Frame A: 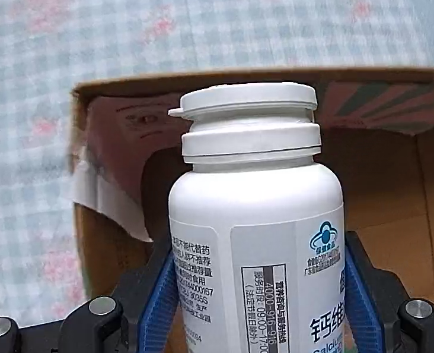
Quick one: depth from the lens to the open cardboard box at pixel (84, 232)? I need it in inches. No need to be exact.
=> Approximately 5 inches.
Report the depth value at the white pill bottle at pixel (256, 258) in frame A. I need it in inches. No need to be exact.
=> Approximately 3 inches.
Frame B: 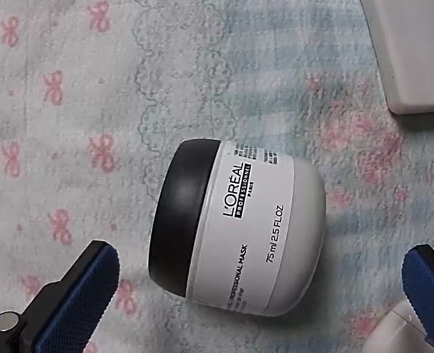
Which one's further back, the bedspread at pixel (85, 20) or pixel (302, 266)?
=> The bedspread at pixel (85, 20).
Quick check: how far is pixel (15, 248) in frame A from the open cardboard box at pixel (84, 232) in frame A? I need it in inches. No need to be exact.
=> Approximately 5 inches.
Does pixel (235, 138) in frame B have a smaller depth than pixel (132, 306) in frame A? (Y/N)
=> N.
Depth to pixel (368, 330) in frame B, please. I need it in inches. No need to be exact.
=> Approximately 6 inches.
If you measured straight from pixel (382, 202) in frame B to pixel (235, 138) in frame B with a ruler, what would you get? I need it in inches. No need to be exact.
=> Approximately 3 inches.
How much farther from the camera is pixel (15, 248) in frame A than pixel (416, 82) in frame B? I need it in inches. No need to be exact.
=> 4 inches.
